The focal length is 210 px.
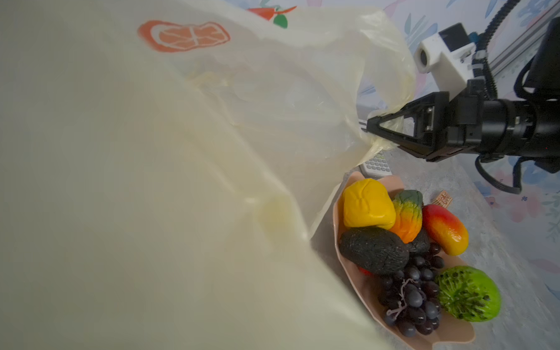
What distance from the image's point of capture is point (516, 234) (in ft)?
1.932

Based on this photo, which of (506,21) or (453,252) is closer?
(453,252)

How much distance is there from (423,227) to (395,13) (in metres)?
0.447

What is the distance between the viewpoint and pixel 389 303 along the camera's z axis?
260 mm

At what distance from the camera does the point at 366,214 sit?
0.929 feet

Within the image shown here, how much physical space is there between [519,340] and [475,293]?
0.279 m

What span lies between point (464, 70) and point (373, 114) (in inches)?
3.97

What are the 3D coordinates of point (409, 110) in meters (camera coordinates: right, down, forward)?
(0.161, -0.074, 0.264)

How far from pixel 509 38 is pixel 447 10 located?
25.6cm

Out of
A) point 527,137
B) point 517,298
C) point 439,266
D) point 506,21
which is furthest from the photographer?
point 506,21

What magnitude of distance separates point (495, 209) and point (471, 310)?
557 mm

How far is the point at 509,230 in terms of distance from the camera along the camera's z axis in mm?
601

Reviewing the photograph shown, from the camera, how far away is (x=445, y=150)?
232 mm

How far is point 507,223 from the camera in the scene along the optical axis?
1.987ft

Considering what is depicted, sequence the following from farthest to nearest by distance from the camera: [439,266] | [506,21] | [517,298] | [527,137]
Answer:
[506,21] → [517,298] → [439,266] → [527,137]

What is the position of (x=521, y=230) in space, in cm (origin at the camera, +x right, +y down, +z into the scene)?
(67.5, 14.5, 58.1)

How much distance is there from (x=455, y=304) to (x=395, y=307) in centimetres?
9.7

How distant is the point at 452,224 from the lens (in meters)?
0.334

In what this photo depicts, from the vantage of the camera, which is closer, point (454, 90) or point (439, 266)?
point (454, 90)

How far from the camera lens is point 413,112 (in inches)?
10.53

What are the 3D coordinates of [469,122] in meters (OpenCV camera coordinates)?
(0.190, -0.048, 0.213)

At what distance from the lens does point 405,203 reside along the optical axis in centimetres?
33.4

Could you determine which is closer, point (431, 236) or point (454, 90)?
point (454, 90)
